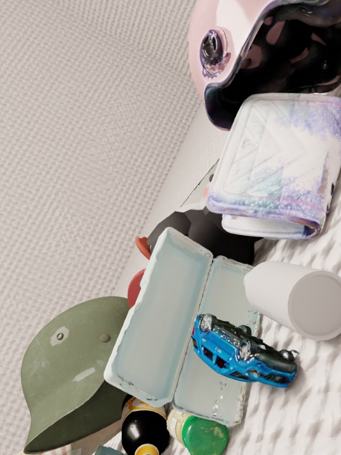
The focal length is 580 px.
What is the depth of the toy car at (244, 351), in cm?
50.5
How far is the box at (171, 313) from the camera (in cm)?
59.2
